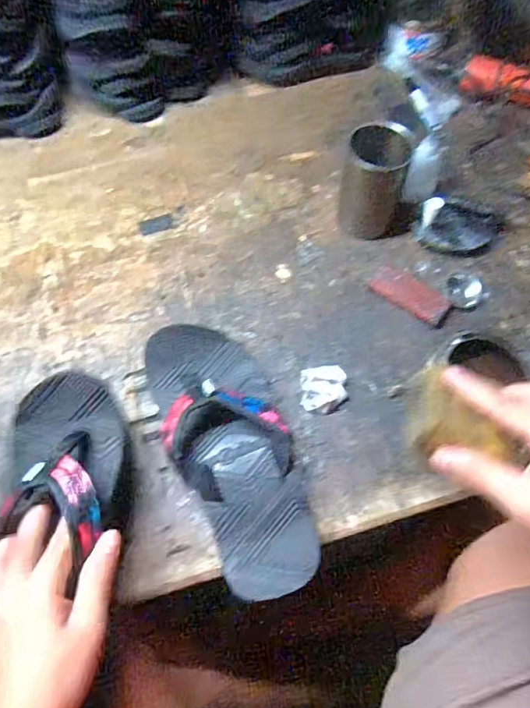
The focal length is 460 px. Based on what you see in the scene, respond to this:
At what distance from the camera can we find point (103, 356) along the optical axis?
526 mm

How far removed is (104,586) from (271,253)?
41.1 cm

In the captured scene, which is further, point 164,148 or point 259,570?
point 164,148

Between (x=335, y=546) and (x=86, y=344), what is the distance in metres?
0.379

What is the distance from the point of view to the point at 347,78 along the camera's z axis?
74.8 cm

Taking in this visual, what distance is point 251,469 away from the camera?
425mm

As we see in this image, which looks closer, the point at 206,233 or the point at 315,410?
the point at 315,410

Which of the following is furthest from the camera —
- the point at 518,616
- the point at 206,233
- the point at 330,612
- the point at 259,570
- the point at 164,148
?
the point at 164,148

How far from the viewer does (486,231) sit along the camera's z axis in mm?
567

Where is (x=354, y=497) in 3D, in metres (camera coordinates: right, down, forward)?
(0.086, 0.139, 0.441)

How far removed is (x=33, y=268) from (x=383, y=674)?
628mm

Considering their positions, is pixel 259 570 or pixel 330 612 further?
pixel 330 612

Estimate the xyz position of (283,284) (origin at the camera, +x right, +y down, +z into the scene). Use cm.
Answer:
(2.2, -8.5, 56.7)

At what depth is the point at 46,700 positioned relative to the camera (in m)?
0.282

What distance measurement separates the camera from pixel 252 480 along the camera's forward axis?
421 mm

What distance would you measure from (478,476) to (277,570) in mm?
189

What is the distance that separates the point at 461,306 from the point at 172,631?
1.568 feet

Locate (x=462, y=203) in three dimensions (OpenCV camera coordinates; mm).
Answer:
(242, -185, 567)

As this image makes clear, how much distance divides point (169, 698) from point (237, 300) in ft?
1.382

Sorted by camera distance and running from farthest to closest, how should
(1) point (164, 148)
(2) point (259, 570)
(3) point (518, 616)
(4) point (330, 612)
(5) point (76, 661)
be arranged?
1. (1) point (164, 148)
2. (4) point (330, 612)
3. (3) point (518, 616)
4. (2) point (259, 570)
5. (5) point (76, 661)

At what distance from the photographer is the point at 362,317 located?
0.531 meters

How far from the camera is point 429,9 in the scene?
772 millimetres

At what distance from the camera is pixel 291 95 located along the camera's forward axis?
735 millimetres
